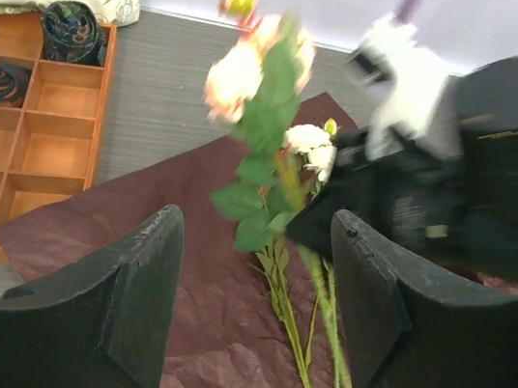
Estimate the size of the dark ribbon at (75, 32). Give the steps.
True size ≈ 7.6 cm
Opposite edges: (43, 30), (105, 35)
Size in pixels = √((105 − 43)² + (35 − 30)²) = 62 px
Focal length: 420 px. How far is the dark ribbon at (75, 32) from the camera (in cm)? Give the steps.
Depth = focal length × true size / size in pixels = 420 × 7.6 / 62 = 51.5 cm
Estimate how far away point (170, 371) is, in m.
0.42
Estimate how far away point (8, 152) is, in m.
0.50
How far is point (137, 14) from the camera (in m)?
0.67
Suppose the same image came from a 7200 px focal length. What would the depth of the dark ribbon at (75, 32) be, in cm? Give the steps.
Depth = focal length × true size / size in pixels = 7200 × 7.6 / 62 = 882.6 cm
